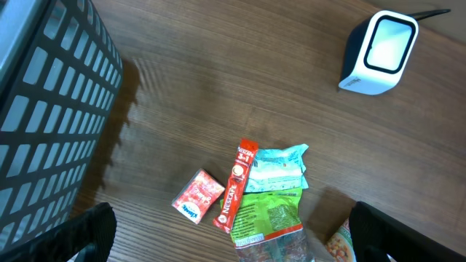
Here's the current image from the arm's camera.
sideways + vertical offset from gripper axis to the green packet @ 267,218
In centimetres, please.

5.7 centimetres to the right / 23.9 centimetres down

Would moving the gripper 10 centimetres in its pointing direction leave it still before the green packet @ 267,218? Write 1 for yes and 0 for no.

1

